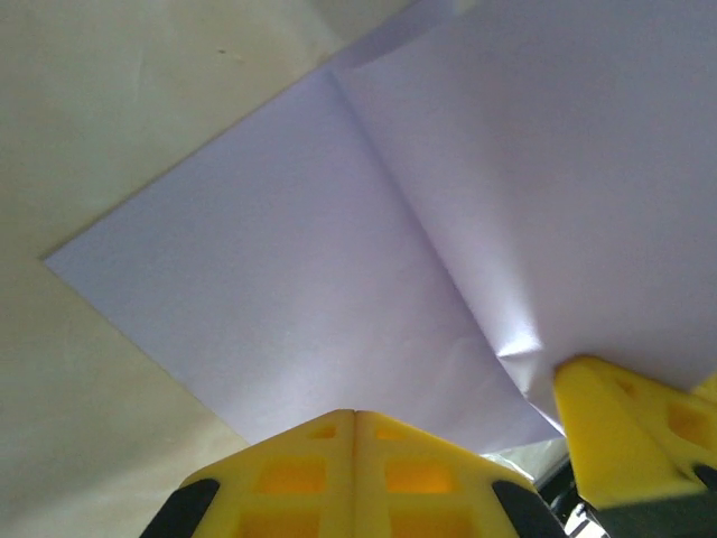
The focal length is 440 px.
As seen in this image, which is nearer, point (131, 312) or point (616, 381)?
point (131, 312)

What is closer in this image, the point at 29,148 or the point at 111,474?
the point at 29,148

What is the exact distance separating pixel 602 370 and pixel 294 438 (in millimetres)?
91

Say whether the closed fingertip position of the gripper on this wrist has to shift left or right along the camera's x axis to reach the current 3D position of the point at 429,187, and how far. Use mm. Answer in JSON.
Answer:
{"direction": "right", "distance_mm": 18}

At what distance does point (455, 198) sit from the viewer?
106 millimetres

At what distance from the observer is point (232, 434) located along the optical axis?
0.103 meters

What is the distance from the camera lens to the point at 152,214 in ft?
0.240

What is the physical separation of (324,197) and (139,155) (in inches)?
1.51

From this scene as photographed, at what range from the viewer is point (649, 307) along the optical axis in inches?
4.27

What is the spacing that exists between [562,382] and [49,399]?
12.7 centimetres

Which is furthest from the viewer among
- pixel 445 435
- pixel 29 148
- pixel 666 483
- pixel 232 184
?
pixel 445 435

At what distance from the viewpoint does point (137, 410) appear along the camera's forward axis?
0.084 meters

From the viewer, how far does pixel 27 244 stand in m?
0.063

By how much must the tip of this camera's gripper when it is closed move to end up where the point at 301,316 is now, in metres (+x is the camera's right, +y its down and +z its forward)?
(-0.012, -0.024, 0.010)

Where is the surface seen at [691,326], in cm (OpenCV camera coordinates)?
(8.3, 1.3, 10.6)

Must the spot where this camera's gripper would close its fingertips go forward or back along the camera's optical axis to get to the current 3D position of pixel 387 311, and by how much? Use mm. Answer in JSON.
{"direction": "forward", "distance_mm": 30}

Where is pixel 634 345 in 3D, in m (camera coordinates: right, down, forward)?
(0.076, 0.019, 0.117)

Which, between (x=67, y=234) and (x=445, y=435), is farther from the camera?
(x=445, y=435)

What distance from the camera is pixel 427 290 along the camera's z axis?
0.438ft

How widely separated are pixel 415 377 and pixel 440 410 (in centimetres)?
2.9

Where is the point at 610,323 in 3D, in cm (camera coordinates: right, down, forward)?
(6.9, 1.3, 11.6)

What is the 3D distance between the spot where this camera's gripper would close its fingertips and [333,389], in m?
0.028

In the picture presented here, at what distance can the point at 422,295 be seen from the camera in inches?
5.24

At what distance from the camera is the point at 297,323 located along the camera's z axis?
0.104 m

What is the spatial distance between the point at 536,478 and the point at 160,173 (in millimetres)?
312

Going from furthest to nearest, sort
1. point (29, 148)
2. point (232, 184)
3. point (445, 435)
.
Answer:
point (445, 435) → point (232, 184) → point (29, 148)
